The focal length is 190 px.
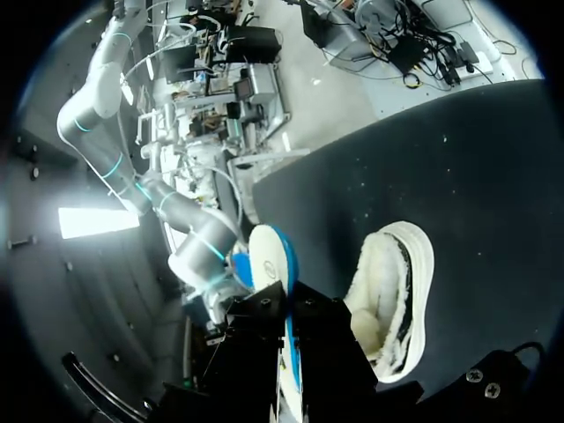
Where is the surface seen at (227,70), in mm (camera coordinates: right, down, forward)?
(-821, -2030, 1891)

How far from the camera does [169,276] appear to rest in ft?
13.166

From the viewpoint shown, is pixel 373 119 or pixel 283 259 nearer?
pixel 283 259

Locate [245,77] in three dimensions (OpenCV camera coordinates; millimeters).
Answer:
(-432, -1448, 1502)

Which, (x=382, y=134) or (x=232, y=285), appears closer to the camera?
(x=382, y=134)

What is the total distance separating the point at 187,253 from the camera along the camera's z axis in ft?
1.103

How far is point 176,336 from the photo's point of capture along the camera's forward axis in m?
2.961

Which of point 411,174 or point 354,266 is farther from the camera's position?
point 354,266

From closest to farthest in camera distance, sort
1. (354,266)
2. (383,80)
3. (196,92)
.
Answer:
(354,266) → (383,80) → (196,92)

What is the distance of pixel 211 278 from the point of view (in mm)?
354

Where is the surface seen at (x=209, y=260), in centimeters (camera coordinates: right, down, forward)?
(-15.9, 9.0, 35.1)

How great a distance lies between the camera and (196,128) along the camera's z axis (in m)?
2.858

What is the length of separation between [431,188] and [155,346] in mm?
4308

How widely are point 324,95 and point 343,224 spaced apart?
123.3 cm

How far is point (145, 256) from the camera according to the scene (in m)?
3.397

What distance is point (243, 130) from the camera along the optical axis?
2.881m

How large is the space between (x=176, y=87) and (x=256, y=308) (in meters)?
3.015

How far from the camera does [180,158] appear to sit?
69.48 inches

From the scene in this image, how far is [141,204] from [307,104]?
1.383 metres

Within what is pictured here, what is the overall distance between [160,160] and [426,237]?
4.878 feet

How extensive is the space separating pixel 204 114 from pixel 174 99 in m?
1.814

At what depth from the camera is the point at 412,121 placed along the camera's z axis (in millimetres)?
137

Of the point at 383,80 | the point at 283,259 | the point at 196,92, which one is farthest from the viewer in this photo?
the point at 196,92
